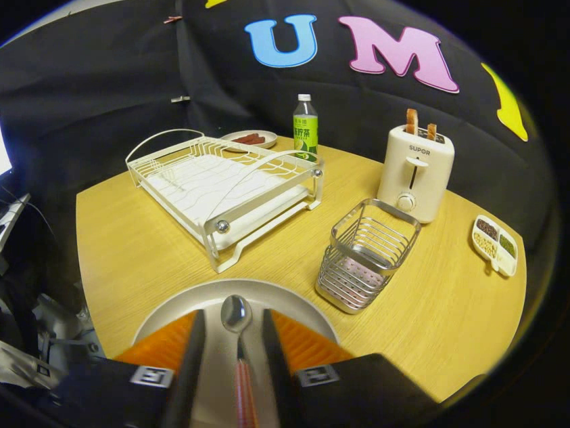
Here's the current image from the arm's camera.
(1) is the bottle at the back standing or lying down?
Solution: standing upright
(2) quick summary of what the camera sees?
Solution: A gripper is over a plate with a spoon on a wooden table that also holds a white dish rack, a metal basket, a toaster, a bottle and a sectioned dish of food, with dark fabric and colourful letters behind.
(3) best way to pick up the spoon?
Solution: Close the jaws gently around its handle and lift it straight up off the plate.
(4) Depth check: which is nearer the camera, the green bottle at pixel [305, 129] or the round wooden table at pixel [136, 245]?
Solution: The round wooden table.
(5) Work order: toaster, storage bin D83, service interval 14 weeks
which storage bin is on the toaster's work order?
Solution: bin D83
